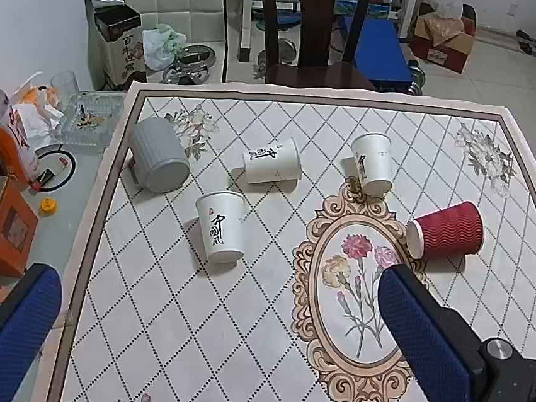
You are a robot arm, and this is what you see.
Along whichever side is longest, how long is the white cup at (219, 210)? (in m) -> 0.102 m
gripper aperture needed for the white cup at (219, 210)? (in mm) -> 60 mm
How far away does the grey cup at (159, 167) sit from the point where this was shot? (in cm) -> 60.7 cm
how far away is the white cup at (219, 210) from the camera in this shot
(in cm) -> 54.4 cm
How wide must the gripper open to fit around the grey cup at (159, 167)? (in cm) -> 9.0 cm
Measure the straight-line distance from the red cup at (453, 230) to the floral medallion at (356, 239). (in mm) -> 157 mm
